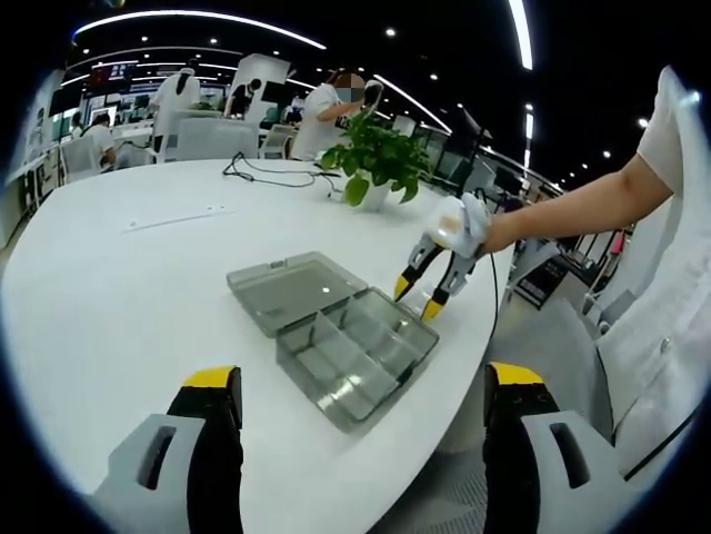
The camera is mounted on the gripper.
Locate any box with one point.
(x=343, y=346)
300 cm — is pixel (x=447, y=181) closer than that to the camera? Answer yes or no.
yes
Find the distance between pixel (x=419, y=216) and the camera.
Roughly 92.7 cm from the viewpoint.
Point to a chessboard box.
I don't see a chessboard box.
